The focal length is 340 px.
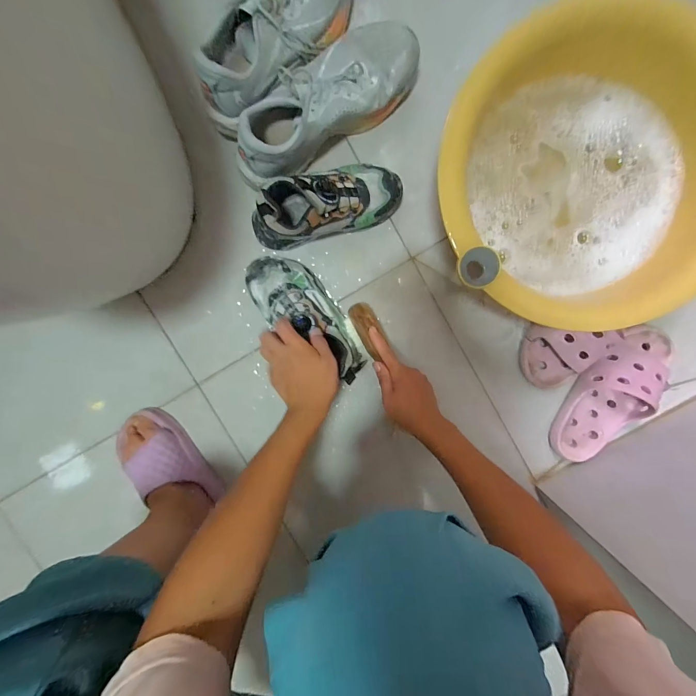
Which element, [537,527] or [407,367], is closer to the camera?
[537,527]

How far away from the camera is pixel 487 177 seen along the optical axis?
45.7 cm

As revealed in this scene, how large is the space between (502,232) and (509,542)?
14.85 inches

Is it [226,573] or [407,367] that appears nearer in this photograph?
[226,573]

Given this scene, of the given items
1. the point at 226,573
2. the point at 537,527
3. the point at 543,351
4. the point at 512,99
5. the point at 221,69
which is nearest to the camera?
the point at 226,573

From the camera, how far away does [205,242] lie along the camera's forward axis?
1.845ft

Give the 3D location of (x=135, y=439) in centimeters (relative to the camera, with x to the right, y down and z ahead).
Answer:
(-32.3, 13.9, 51.2)

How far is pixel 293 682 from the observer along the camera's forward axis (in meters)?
0.186

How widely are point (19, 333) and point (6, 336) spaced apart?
17 mm

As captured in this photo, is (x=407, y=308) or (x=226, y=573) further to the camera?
(x=407, y=308)

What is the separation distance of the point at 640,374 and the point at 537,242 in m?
0.253

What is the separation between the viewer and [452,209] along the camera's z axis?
39.6cm

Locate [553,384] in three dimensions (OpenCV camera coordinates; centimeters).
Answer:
(32.7, 5.8, 53.7)

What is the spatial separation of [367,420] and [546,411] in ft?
0.943

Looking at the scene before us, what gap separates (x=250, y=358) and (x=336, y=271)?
0.207m

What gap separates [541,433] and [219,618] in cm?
51.0

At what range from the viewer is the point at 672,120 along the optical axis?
0.433m

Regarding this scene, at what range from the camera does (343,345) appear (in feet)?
1.536

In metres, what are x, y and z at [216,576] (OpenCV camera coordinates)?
(-0.099, 0.173, 0.254)

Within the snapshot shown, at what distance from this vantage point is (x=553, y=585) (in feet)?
0.977

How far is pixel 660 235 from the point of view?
44.5 cm

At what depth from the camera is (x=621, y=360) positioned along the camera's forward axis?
509 millimetres

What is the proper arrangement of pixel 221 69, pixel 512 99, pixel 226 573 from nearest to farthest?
1. pixel 226 573
2. pixel 221 69
3. pixel 512 99
